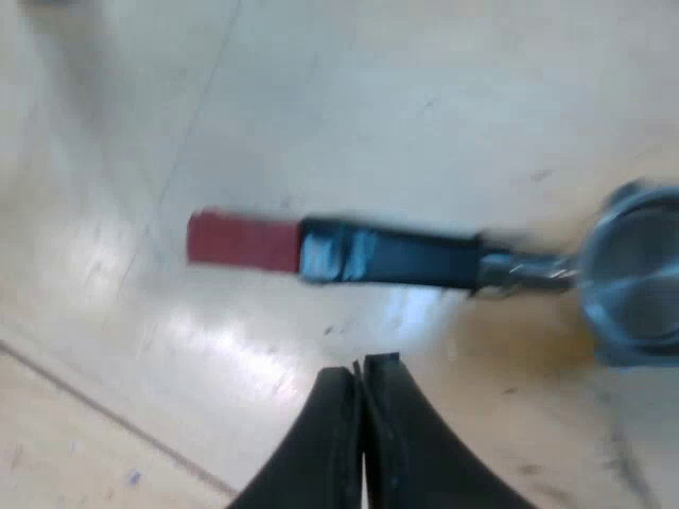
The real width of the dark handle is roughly 0.8 inches.
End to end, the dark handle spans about 2.6 inches.
